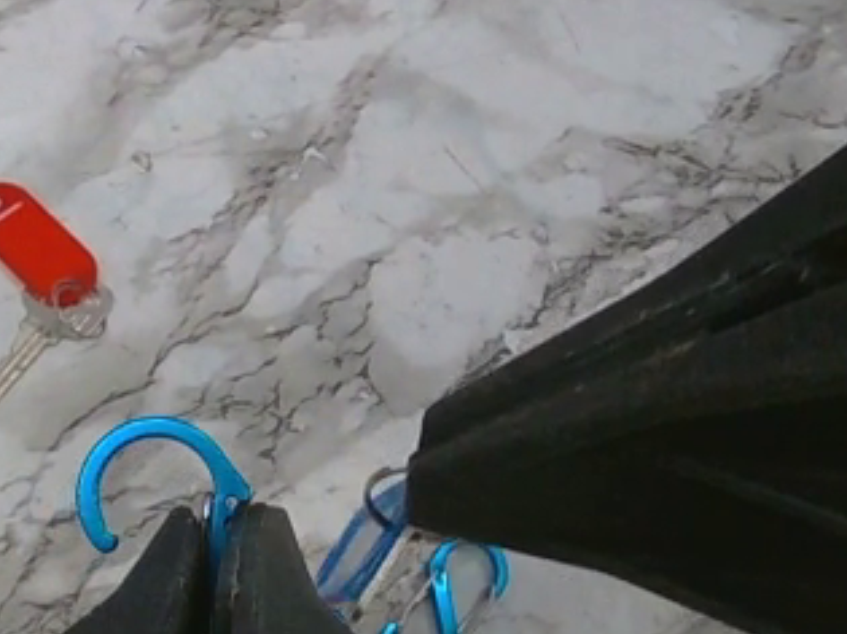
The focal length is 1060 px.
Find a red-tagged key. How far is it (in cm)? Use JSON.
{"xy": [9, 224], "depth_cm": 32.2}
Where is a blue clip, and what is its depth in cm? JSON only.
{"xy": [439, 560], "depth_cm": 30.5}
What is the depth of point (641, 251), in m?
0.366
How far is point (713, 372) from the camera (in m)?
0.113
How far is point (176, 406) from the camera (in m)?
0.313
